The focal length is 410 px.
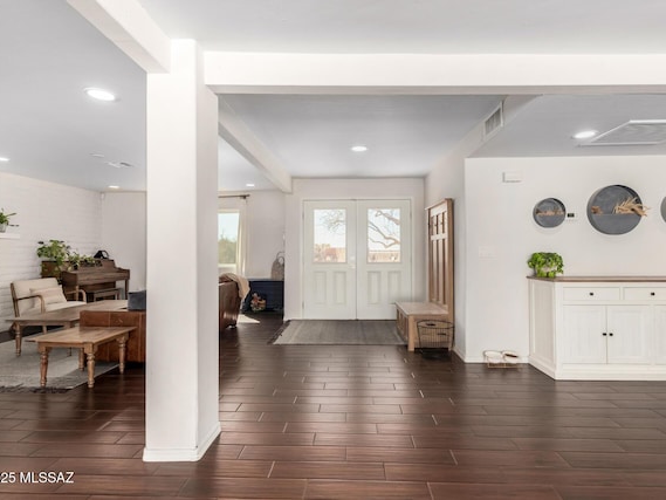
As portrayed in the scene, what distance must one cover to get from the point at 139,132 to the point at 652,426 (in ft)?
16.2

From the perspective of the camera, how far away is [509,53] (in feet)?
7.67

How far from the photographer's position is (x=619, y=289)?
3.65 meters

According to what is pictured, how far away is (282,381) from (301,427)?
1.01 metres

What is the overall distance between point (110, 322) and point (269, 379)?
1.84 metres

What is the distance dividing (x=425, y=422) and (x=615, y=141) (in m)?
2.94

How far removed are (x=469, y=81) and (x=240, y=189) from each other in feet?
20.1

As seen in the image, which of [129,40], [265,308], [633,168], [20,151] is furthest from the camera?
[265,308]

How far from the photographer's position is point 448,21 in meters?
2.04

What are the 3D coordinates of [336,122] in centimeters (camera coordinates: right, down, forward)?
(4, -117, 378)

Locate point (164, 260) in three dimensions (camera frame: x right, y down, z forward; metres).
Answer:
(-0.92, 0.06, 2.30)

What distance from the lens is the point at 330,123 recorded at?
3.82 meters

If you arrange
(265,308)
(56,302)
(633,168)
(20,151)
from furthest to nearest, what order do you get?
1. (265,308)
2. (56,302)
3. (20,151)
4. (633,168)

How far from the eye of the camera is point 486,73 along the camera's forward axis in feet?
7.76

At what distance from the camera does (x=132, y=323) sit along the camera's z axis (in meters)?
4.26

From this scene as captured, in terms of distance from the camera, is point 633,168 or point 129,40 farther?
point 633,168

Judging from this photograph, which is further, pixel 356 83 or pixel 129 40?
pixel 356 83

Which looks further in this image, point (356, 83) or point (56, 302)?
point (56, 302)

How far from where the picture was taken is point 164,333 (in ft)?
7.53

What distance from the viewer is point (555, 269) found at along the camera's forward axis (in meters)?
4.01

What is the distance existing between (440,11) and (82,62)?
216cm

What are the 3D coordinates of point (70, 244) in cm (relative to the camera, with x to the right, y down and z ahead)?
(-463, -10, 749)

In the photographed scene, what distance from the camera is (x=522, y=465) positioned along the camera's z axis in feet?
7.21
